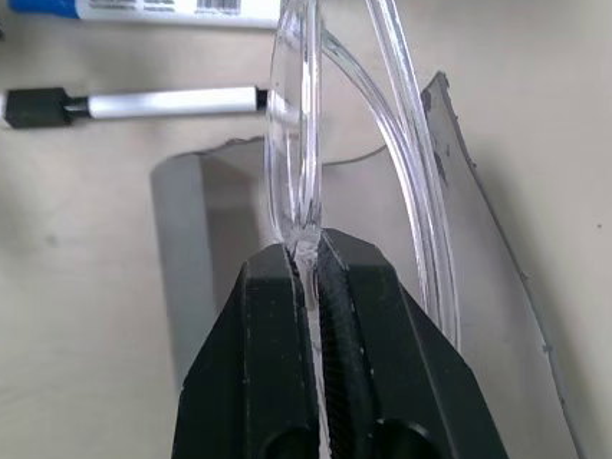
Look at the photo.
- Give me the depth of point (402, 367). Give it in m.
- 0.066m.
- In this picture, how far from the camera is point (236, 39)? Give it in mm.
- 240mm.
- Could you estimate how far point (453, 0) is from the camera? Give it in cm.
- 24.8cm.
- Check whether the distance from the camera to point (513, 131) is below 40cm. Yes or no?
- Yes.
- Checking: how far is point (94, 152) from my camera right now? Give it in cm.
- 21.8cm.
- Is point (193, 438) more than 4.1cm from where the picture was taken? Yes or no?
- Yes.
